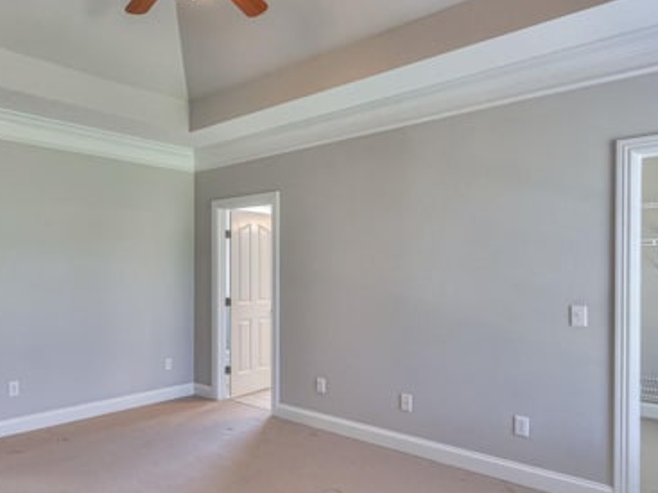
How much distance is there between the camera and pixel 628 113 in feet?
10.9

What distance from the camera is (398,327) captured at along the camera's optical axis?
4.12 m

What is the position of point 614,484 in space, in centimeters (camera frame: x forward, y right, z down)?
(323, 162, 140)

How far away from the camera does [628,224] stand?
325cm

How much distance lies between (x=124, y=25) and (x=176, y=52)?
0.52 meters

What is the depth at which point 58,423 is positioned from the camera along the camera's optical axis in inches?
165

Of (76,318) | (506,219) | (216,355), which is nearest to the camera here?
(506,219)

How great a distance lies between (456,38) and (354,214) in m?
1.63

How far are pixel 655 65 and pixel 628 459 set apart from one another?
222cm

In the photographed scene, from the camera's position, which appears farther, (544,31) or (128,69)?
(128,69)

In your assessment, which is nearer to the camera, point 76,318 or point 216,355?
point 76,318

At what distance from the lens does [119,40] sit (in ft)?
12.0

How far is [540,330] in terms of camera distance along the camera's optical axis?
353 cm

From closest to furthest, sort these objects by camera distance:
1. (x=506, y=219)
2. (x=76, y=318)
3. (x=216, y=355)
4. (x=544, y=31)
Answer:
(x=544, y=31), (x=506, y=219), (x=76, y=318), (x=216, y=355)

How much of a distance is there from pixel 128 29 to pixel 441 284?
2.93m

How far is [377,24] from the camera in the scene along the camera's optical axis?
3.34 m

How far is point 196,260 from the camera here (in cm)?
553

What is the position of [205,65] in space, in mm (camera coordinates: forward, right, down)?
(4065, -1003, -1430)

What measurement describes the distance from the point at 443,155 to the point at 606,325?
1.53 meters

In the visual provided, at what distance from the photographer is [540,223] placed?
3.56 metres

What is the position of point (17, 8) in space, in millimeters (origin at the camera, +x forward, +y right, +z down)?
(3110, -2004, -1530)

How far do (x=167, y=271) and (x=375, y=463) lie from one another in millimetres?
2861

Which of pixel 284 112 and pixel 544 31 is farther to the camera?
pixel 284 112
